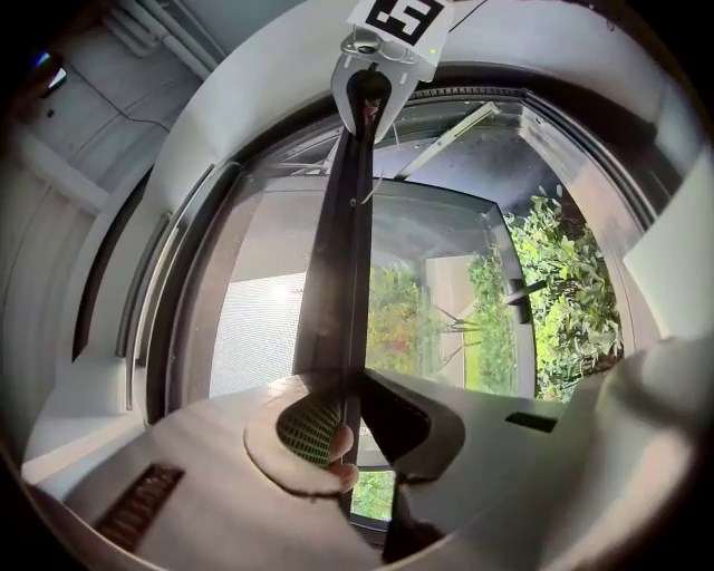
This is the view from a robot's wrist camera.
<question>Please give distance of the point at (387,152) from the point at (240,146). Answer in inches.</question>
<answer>17.1 inches</answer>
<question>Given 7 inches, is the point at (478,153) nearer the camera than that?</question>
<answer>no</answer>
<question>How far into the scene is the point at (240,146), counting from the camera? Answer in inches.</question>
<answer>14.2 inches</answer>
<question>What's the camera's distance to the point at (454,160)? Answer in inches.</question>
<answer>15.7 inches</answer>
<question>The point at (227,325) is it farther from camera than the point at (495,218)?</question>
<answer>no</answer>
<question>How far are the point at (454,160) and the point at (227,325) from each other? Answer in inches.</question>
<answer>30.1 inches</answer>
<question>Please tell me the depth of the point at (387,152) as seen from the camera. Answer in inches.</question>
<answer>14.6 inches</answer>
